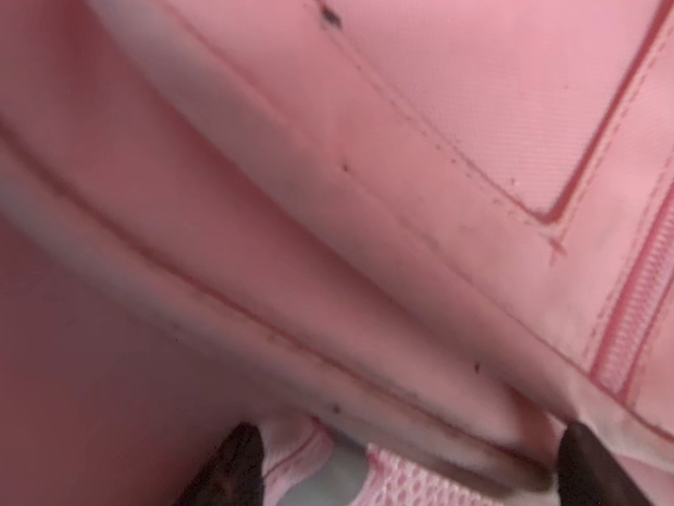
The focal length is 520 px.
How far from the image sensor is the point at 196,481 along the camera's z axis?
8.9 centimetres

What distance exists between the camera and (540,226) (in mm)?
90

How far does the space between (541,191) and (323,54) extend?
0.152ft

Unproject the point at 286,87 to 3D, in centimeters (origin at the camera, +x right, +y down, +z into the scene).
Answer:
(-0.6, -2.0, 6.6)

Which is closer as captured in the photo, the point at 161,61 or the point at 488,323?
the point at 161,61

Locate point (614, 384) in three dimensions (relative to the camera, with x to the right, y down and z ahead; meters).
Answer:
(0.054, 0.023, 0.099)

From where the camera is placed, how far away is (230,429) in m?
0.10

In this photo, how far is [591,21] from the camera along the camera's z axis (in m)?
0.09

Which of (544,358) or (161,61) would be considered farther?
(544,358)

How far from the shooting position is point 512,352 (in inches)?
3.48

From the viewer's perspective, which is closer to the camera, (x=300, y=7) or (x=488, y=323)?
(x=300, y=7)

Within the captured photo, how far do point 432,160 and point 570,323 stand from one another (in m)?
0.04

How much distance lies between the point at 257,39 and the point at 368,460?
0.07 metres

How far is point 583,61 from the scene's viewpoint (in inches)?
3.39

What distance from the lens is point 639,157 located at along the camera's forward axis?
0.308ft

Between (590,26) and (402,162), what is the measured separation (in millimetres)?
46

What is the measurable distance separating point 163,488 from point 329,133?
61 millimetres

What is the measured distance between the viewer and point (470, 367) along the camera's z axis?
90mm

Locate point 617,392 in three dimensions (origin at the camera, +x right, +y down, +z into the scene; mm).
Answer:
(54, 25, 99)

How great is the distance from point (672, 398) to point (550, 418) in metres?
0.03

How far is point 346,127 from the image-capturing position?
7.1 centimetres
